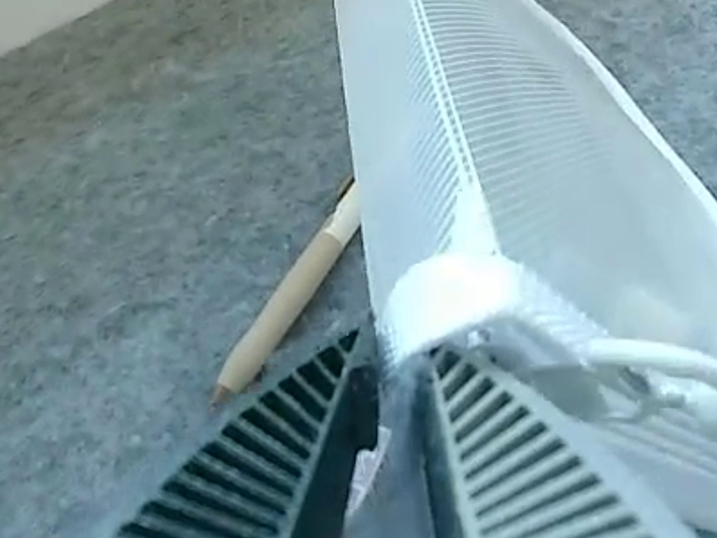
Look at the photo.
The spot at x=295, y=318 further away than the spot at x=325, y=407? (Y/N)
Y
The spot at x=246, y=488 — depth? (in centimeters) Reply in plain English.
About 9.3 centimeters from the camera.
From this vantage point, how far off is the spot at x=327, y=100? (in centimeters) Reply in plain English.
Around 35.1 centimeters.
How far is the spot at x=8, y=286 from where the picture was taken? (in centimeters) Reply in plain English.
That's 31.9 centimeters.
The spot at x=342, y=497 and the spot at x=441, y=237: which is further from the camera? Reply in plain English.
The farther one is the spot at x=441, y=237.
